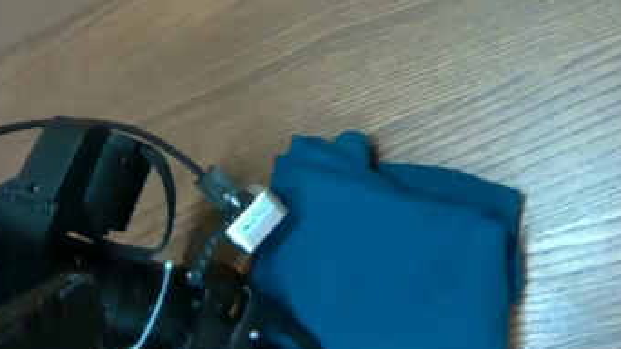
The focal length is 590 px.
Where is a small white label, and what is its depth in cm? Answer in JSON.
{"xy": [253, 219], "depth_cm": 40.6}
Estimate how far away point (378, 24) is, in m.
0.528
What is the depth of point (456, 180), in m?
0.447
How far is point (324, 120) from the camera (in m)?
0.521
